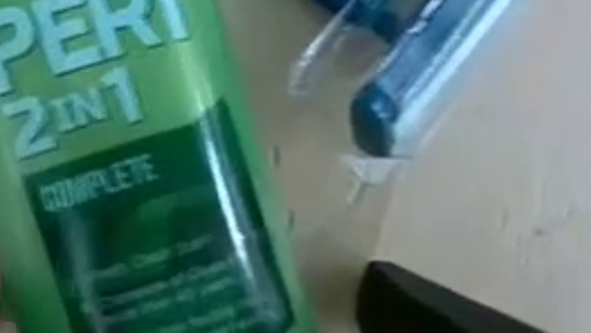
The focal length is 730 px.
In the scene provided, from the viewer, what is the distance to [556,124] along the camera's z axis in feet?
0.378

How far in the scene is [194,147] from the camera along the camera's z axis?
0.078 m

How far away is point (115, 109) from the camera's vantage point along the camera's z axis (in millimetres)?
77

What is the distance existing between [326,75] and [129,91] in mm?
38

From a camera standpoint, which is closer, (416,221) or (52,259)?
(52,259)

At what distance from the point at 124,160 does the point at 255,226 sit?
0.63 inches

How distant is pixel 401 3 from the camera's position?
107 millimetres

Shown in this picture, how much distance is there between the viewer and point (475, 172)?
0.370 ft

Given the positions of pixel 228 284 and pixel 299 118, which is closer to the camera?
pixel 228 284

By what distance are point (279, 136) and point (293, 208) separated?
10 millimetres

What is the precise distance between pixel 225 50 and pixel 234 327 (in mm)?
31

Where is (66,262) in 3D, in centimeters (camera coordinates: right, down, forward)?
(-2.5, 1.0, 7.6)

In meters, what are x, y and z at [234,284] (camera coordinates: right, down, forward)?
(-0.007, 0.013, 0.080)

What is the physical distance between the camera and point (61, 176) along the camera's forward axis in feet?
0.249

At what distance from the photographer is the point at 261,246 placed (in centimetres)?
8.2

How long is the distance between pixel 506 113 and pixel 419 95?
2.4 centimetres

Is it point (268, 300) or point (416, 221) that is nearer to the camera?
point (268, 300)

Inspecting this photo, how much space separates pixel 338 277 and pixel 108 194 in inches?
1.71

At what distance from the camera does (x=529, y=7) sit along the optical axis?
11.4 centimetres

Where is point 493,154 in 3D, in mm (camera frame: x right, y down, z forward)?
(27, -2, 113)

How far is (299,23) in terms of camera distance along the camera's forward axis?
10.7cm
